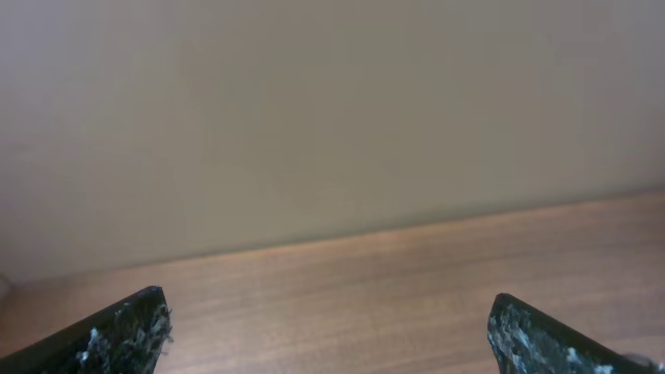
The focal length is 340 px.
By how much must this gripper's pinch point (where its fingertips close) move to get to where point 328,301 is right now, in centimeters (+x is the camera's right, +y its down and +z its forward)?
(-0.5, 13.3, 39.8)

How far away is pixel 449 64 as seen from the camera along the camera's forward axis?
430 millimetres

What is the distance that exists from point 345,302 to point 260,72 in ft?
1.101

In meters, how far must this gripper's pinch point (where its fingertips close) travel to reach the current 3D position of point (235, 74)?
0.380

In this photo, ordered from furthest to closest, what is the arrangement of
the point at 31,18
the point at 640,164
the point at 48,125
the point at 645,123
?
the point at 640,164 → the point at 645,123 → the point at 48,125 → the point at 31,18

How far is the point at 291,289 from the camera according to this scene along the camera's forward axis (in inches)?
20.33

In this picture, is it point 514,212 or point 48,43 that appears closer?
point 48,43

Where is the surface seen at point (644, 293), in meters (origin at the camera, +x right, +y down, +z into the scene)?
(0.417, 0.141, 0.446)

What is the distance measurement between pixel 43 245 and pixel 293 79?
50.3 cm

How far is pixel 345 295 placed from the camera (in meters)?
0.497

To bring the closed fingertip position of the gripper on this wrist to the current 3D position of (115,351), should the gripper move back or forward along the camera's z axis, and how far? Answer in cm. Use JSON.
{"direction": "back", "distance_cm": 2.1}

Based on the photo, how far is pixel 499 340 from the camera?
90 mm

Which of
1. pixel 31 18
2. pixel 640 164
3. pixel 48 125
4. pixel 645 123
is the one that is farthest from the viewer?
pixel 640 164

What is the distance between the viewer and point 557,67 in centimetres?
44.6

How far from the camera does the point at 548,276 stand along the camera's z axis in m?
0.482

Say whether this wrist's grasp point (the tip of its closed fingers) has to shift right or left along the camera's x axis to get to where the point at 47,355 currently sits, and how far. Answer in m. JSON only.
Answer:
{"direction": "left", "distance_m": 0.048}

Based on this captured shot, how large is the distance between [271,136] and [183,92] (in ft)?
0.405

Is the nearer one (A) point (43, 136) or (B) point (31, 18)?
(B) point (31, 18)

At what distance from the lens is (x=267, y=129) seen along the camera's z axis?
1.520ft

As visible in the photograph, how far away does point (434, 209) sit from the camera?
0.588m

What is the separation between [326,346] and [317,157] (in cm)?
26.1

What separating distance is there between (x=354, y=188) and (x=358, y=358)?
24.6 centimetres

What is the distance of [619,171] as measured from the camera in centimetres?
57.4

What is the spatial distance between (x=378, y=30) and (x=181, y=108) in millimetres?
266

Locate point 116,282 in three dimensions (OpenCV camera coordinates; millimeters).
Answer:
(-369, 160, 570)

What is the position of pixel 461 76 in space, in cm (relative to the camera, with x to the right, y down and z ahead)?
(17.0, -14.7, 44.2)
